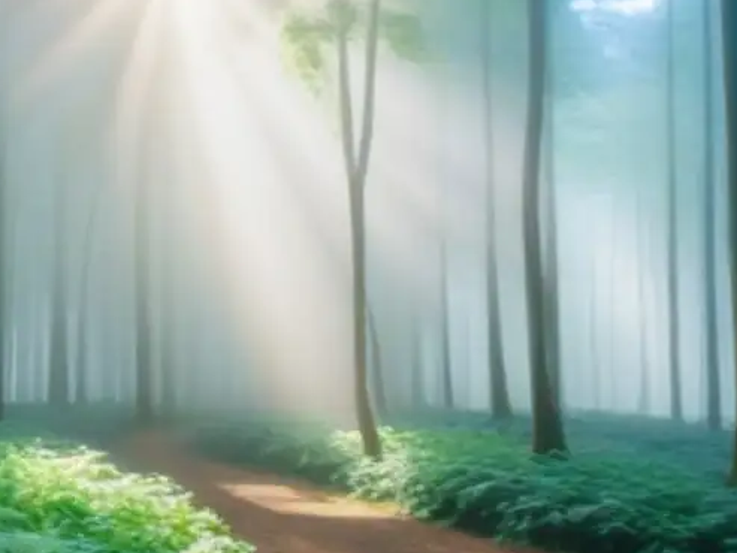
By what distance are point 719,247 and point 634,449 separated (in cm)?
3392

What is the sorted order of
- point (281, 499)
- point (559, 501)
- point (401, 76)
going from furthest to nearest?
point (401, 76) → point (281, 499) → point (559, 501)

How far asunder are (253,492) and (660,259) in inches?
1718

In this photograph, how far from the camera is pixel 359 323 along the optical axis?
51.2 feet

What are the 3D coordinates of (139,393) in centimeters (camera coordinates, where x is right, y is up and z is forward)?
(-727, -372, 2234)

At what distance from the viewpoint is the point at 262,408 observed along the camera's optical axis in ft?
131

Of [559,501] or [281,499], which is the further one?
[281,499]

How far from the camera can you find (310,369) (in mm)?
50813

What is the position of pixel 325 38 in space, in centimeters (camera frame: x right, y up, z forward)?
(-107, 502, 1650)

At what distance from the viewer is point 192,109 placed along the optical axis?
2715 cm

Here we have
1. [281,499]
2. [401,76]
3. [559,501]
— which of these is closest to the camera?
[559,501]

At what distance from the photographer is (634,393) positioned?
85458 millimetres

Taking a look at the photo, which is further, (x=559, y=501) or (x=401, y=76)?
(x=401, y=76)

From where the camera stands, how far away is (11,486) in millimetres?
7415

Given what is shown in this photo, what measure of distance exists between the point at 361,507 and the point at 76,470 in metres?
4.56

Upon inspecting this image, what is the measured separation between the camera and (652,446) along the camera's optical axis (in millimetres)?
18089

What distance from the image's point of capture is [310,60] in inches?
654

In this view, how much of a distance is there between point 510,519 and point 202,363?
36.1 m

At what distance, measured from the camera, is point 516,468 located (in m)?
11.3

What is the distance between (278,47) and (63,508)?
43.9ft

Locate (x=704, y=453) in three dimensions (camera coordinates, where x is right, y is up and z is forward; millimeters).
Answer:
(6735, -3761, 16759)

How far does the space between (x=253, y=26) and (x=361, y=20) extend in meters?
4.91
